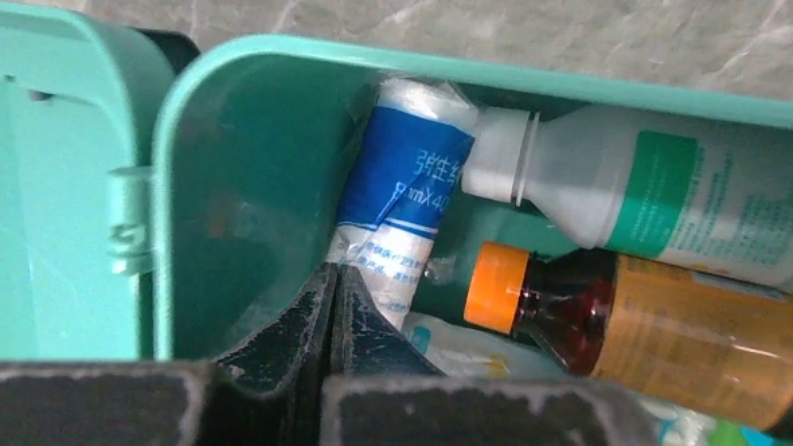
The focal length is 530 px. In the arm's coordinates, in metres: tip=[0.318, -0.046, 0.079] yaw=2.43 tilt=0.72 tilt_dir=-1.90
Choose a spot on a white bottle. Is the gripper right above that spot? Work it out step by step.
White bottle: at (692, 192)
Where the gripper would land: (378, 270)
Gap right in the image ≈ 0.082 m
Gap up in the image ≈ 0.027 m
Image right, in the arm's axes = (cos(yaw), sin(yaw)) = (cos(2.43), sin(2.43)) = (-0.757, 0.653)
Image up, in the arm's axes = (-sin(yaw), cos(yaw)) = (-0.653, -0.757)
Move = gap right × image right + gap up × image up = 0.082 × (-0.757, 0.653) + 0.027 × (-0.653, -0.757) = (-0.080, 0.033) m
Target = tip + move = (0.318, -0.046) + (-0.080, 0.033) = (0.238, -0.013) m
Length of the move = √((-0.080)² + 0.033²) = 0.087 m
Lined up (within 0.02 m)? 0.087 ≥ 0.02, so no
